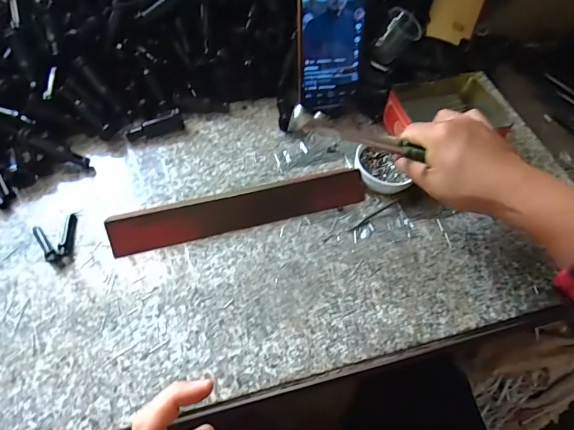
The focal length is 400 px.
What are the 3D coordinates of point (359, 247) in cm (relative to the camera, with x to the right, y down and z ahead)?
(7.5, 3.5, 41.0)

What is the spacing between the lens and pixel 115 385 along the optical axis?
318 mm

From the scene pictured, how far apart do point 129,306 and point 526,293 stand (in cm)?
38.1

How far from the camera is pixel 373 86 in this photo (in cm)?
51.2

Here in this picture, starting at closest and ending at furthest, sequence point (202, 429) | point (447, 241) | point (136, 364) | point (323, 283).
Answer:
point (202, 429) < point (136, 364) < point (323, 283) < point (447, 241)

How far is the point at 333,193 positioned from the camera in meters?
0.44

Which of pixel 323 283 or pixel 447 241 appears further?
pixel 447 241

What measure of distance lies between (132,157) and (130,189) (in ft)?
0.15

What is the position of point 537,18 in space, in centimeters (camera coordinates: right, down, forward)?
(42.5, -33.2, 69.0)

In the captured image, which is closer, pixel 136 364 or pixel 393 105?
pixel 136 364

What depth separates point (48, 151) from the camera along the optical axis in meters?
0.44

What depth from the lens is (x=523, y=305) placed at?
382 mm

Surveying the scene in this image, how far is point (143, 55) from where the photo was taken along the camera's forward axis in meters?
0.49

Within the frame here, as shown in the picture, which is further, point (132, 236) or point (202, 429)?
point (132, 236)

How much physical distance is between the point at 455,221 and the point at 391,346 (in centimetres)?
16.9

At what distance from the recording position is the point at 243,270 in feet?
1.27

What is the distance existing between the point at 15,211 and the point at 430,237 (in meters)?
0.43

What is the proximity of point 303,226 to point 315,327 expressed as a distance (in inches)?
4.37

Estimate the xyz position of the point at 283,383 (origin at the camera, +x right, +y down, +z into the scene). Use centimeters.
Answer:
(-0.3, 14.1, 32.7)

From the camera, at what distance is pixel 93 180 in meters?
0.45

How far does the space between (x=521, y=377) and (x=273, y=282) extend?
71.6 cm

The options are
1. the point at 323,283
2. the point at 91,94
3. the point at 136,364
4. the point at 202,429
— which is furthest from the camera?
the point at 91,94

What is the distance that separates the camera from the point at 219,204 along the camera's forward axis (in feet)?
1.36
